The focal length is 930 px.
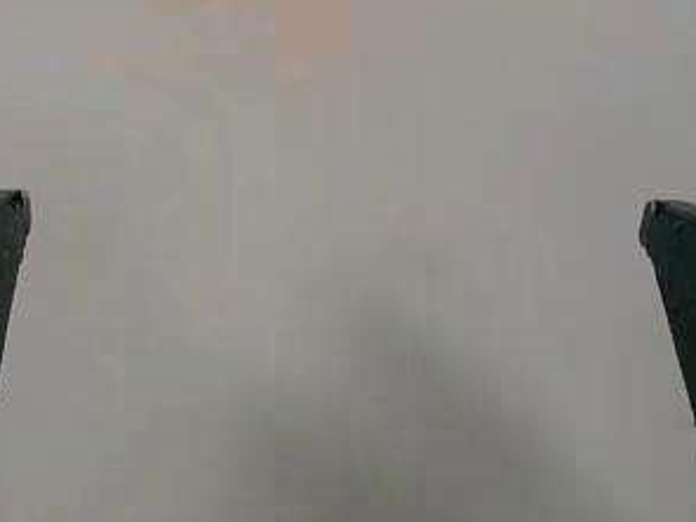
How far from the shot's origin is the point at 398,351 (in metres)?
0.151

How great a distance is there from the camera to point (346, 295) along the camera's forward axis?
0.528ft

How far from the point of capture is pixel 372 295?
16.1 cm

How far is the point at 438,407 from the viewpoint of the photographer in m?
0.143
